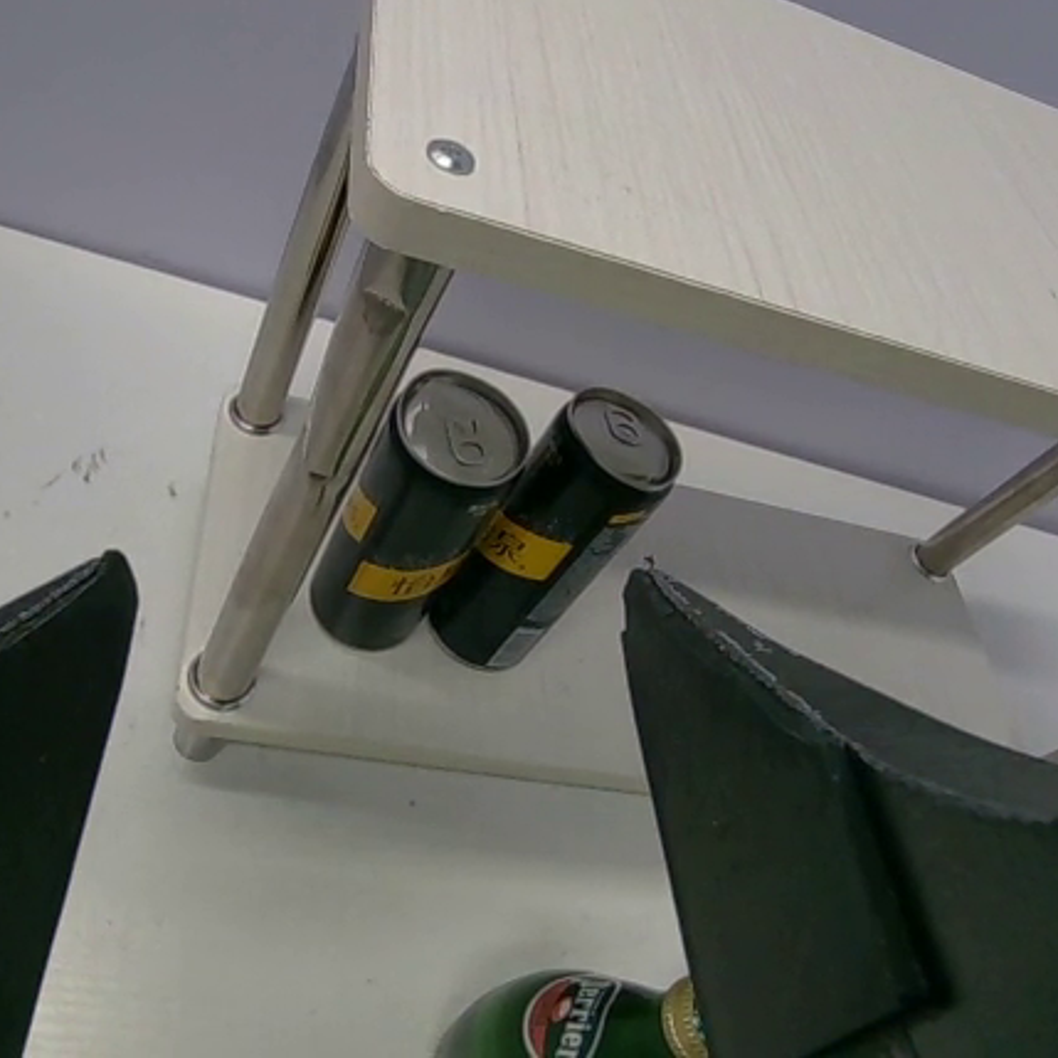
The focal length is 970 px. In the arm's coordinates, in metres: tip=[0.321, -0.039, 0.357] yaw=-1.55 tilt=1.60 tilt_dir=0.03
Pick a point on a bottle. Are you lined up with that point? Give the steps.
Bottle: pixel (551, 1014)
Going straight down, the gripper lands at: (113, 1025)
Error right in the image ≈ 0.145 m
Error up in the image ≈ -0.004 m
Image right, in the arm's axes = (cos(yaw), sin(yaw)) = (cos(-1.55), sin(-1.55)) = (0.021, -1.000)
Image up, in the arm's axes = (-sin(yaw), cos(yaw)) = (1.000, 0.021)
Move = error right · image right + error up · image up = 0.145 · (0.021, -1.000) + (-0.004) · (1.000, 0.021) = (-0.001, -0.145) m
New position = tip + move = (0.321, -0.039) + (-0.001, -0.145) = (0.320, -0.184) m
Length of the move = √((-0.001)² + (-0.145)²) = 0.145 m
Lined up (within 0.02 m)? 0.145 ≥ 0.02, so no
